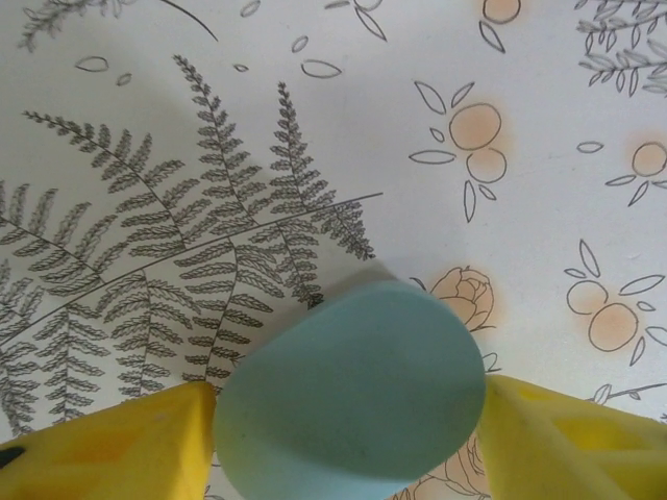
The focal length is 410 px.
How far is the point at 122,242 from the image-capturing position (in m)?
0.11

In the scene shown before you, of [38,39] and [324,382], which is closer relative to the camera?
[324,382]

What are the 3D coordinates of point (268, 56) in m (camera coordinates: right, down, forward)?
(-0.017, -0.049, 0.103)

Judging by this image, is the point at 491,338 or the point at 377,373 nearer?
the point at 377,373

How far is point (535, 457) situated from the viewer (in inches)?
2.53

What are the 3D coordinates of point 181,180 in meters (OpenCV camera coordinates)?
(-0.041, -0.018, 0.106)

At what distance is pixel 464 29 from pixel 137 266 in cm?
10.4

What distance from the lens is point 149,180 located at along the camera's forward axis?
107mm

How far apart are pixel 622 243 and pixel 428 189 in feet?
0.16

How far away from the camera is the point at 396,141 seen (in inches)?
4.02

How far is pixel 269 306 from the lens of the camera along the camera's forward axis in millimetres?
107

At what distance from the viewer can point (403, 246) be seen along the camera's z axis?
10.4cm

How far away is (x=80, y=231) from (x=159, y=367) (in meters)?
0.04

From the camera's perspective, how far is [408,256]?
4.08 inches

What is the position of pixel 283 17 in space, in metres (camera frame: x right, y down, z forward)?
(-0.013, -0.059, 0.102)

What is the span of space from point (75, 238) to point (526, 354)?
4.85 inches

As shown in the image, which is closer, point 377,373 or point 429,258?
point 377,373

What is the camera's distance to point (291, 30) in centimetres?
10.2

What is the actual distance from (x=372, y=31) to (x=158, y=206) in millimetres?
71

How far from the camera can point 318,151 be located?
0.10m
